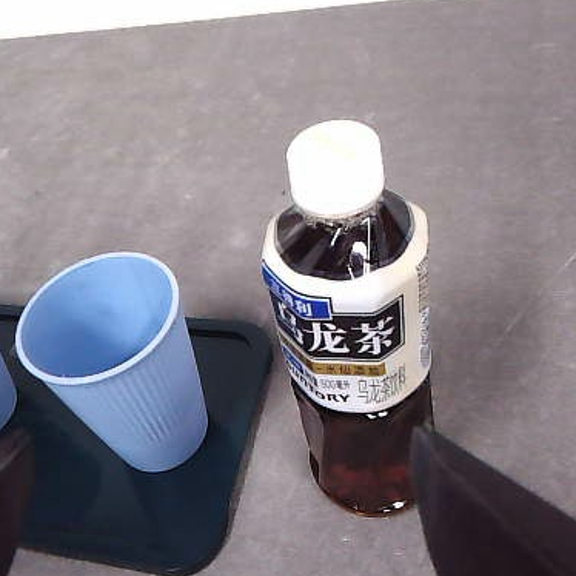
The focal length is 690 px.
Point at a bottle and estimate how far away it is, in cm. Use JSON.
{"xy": [347, 250], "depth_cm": 23.1}
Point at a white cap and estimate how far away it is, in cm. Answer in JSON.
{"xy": [336, 156], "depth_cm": 22.1}
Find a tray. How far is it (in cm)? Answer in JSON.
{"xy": [96, 510], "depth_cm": 38.0}
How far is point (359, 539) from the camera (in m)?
0.344
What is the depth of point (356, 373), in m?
0.261
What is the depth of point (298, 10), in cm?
71.3
